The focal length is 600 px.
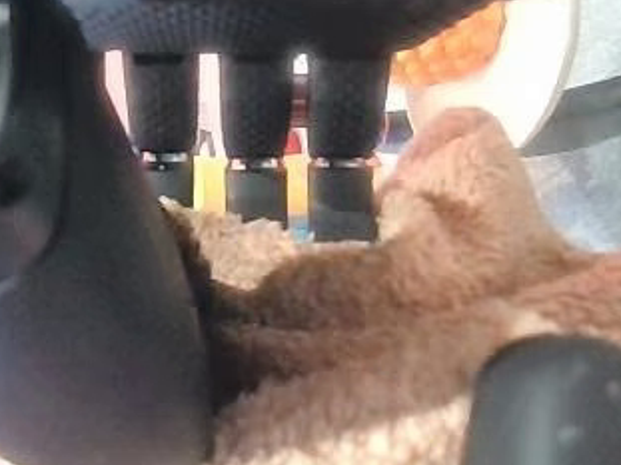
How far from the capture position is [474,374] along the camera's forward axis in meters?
0.087

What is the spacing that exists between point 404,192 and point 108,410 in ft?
0.228

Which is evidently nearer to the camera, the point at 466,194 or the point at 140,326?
the point at 140,326

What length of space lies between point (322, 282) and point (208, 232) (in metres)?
0.019

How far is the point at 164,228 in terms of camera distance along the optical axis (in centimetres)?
7.2

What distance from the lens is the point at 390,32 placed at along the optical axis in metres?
0.080

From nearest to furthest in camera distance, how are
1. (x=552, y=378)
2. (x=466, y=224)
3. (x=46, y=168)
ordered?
1. (x=46, y=168)
2. (x=552, y=378)
3. (x=466, y=224)

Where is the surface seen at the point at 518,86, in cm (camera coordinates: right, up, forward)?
(11.8, 8.6, 37.3)

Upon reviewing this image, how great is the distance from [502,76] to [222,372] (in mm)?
343

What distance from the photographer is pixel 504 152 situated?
11.9 centimetres

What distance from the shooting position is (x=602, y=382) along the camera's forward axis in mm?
72

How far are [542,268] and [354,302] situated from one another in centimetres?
3.2

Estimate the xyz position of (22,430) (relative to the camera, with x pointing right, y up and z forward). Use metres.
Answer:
(-0.032, -0.022, 0.064)

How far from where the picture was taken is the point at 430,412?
0.085 metres

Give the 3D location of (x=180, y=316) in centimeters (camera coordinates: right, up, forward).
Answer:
(-1.6, -1.0, 7.3)

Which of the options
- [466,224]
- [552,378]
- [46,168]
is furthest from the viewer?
[466,224]

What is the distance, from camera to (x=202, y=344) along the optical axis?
8.2 centimetres

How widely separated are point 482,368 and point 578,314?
0.022 m

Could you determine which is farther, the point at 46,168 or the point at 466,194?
the point at 466,194

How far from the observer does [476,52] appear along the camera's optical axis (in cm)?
38.6

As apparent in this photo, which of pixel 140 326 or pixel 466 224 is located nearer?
pixel 140 326

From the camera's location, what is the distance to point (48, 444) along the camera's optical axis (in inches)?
2.65
